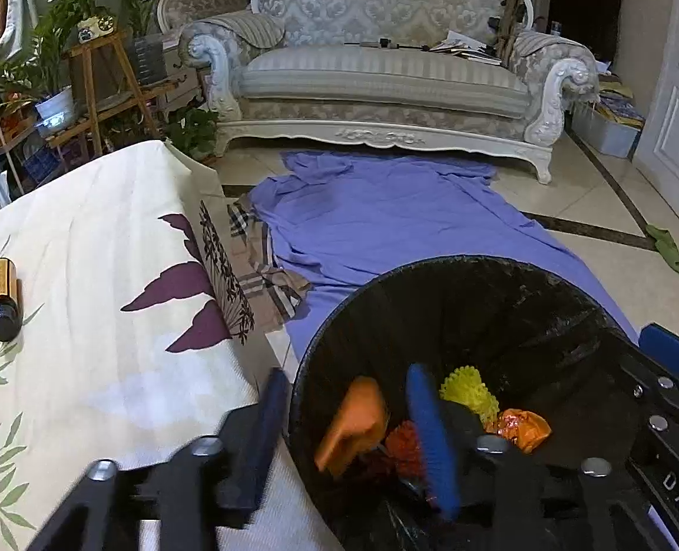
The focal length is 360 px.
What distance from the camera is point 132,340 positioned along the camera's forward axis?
151 mm

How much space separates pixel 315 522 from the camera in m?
0.10

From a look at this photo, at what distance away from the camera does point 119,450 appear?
4.44 inches

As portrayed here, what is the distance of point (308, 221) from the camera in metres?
1.24

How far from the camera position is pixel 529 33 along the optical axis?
1.29m

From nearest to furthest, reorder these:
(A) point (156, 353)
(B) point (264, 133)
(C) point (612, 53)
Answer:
(A) point (156, 353) < (B) point (264, 133) < (C) point (612, 53)

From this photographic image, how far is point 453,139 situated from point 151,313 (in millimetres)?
1545

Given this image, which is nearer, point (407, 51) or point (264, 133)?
point (407, 51)

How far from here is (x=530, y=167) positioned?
1.55m

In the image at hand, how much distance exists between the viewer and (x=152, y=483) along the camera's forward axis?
0.209 feet

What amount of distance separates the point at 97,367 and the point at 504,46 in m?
1.99

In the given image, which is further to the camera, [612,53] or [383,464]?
[612,53]

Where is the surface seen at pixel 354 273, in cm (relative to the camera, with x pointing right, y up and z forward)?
(4.5, 0.7, 105.8)

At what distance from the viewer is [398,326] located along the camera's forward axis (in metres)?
0.29

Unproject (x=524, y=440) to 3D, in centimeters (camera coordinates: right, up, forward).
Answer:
(17.5, -15.6, 28.4)

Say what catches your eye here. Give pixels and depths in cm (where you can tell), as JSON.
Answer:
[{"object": "cream floral cloth", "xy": [78, 304], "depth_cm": 16.8}, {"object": "white sofa", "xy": [390, 81], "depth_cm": 130.8}, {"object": "gold-and-black tube", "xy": [3, 299]}, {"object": "purple sheet", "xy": [402, 216], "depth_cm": 125.6}, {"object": "black bin", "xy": [461, 281], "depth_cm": 29.5}]

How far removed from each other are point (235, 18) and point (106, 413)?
1.86 metres

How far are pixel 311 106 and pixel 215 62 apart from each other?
0.50m
